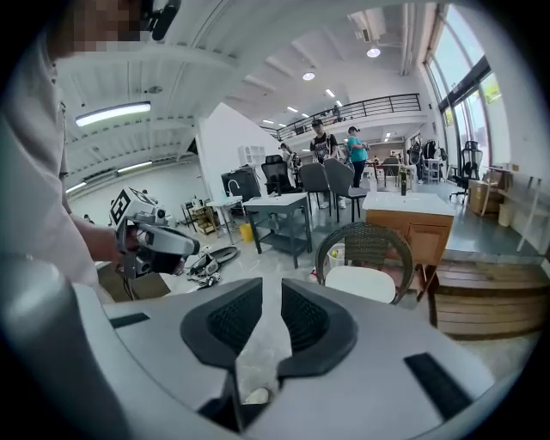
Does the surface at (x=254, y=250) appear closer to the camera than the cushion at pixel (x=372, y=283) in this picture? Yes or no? No
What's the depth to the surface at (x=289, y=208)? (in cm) 124.8 cm
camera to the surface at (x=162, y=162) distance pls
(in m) 4.049 m
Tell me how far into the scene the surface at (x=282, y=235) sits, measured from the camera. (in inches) 76.2 in
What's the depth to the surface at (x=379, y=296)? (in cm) 50.9 cm
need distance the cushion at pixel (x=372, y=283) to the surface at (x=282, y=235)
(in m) 1.409 m
